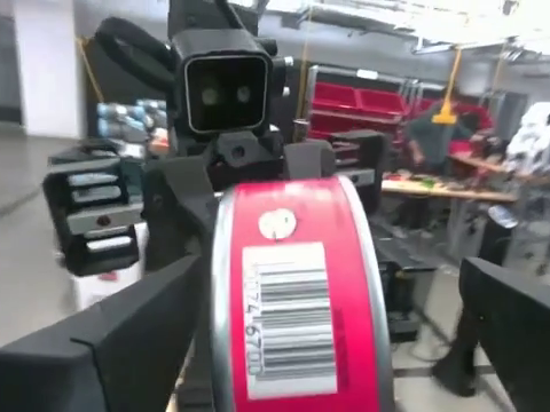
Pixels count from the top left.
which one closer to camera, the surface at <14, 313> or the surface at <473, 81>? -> The surface at <14, 313>.
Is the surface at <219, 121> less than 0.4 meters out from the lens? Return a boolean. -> True
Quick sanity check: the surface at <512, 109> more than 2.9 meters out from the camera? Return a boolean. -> True
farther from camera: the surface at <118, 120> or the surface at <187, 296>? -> The surface at <118, 120>.
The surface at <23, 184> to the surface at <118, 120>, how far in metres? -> 2.43 meters.
